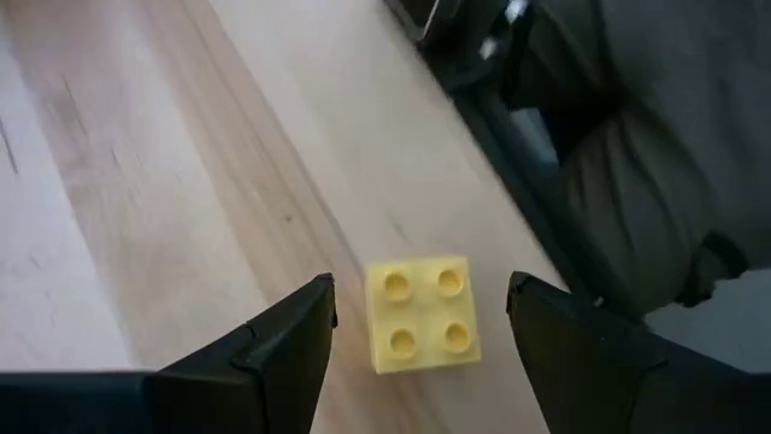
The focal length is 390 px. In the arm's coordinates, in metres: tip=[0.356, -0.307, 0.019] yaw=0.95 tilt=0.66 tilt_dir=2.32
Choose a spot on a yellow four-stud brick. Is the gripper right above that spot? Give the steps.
Yellow four-stud brick: pixel (421, 316)
Going straight down, the gripper lands at: (417, 293)
Offset right in the image: about 0.002 m
Offset up in the image: about -0.007 m
Image right, in the arm's axes = (cos(yaw), sin(yaw)) = (cos(0.95), sin(0.95)) = (0.582, 0.813)
Image up, in the arm's axes = (-sin(yaw), cos(yaw)) = (-0.813, 0.582)
Move = offset right * image right + offset up * image up = 0.002 * (0.582, 0.813) + (-0.007) * (-0.813, 0.582) = (0.007, -0.002) m
Goal = tip + move = (0.356, -0.307) + (0.007, -0.002) = (0.363, -0.309) m
Distance to move = sqrt(0.007^2 + (-0.002)^2) = 0.007 m
Lined up (within 0.02 m)? 0.007 < 0.02, so yes
